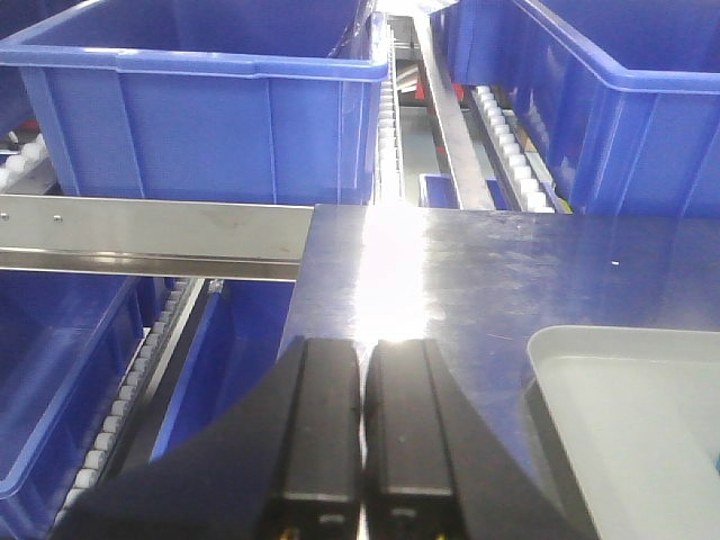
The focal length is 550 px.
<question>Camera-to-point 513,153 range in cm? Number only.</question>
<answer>71.6</answer>
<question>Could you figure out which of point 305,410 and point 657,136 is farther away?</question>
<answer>point 657,136</answer>
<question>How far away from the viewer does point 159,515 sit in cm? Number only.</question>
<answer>6.1</answer>
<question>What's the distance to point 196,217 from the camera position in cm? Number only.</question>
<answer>57.5</answer>
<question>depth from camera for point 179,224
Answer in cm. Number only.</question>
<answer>58.2</answer>
